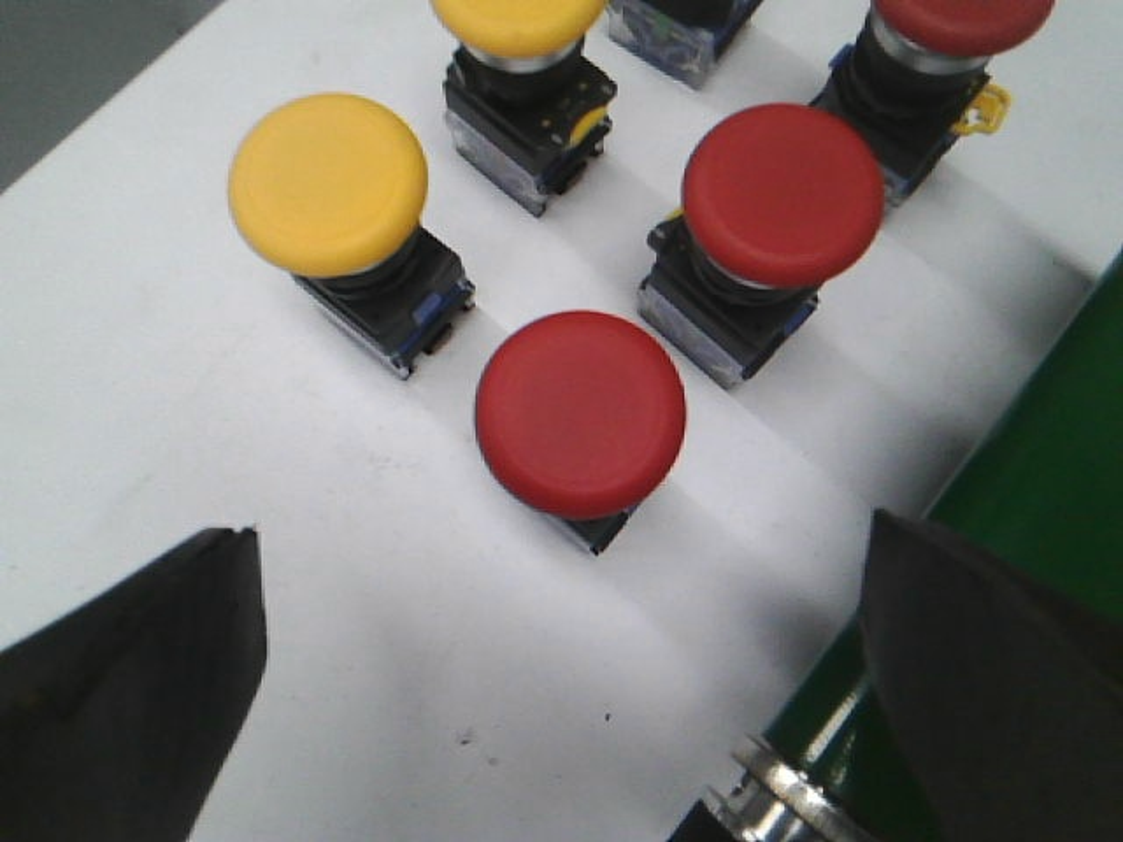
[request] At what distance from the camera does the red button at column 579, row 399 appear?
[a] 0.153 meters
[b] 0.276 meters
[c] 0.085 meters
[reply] a
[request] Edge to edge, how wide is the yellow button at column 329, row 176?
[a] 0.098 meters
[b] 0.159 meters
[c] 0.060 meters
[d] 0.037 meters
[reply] d
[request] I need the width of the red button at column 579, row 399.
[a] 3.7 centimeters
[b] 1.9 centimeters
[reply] a
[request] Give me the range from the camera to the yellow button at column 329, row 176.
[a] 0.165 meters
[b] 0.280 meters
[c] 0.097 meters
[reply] a
